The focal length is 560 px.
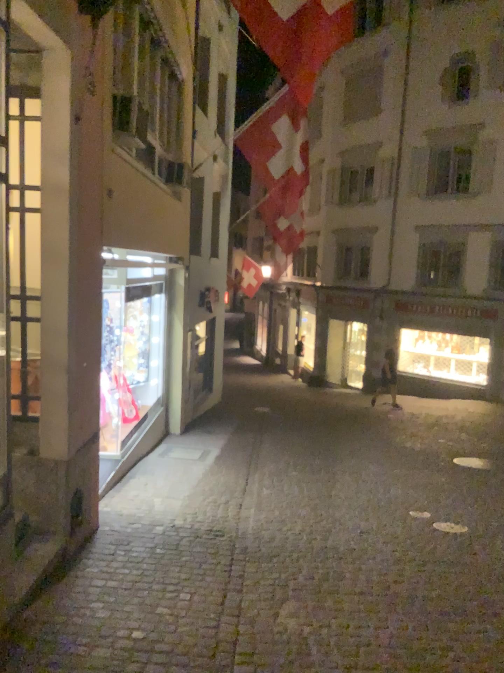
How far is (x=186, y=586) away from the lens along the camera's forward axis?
3.69 m

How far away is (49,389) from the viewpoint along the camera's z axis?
152 inches

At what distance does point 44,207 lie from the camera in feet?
12.4

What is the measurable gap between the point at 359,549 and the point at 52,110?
12.7ft

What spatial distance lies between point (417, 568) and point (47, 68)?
4.28m

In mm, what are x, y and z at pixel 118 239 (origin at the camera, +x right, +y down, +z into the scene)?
(-1155, -780, 4895)

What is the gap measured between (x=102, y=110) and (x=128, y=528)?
3.30m

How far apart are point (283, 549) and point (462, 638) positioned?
152 centimetres

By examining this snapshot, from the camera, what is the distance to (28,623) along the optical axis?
10.2 feet

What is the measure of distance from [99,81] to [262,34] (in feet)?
4.03

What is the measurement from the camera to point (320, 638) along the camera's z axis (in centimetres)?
313

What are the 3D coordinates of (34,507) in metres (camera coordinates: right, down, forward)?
(-1.41, 1.16, 3.67)

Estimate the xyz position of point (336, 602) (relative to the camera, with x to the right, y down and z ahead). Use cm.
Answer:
(54, 172, 355)

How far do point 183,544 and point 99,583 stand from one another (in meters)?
0.88

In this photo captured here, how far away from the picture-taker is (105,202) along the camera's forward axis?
4.54 m

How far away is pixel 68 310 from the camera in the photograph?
12.9 ft

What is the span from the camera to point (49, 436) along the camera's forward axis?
3.90m

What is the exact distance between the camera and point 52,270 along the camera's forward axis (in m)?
3.82
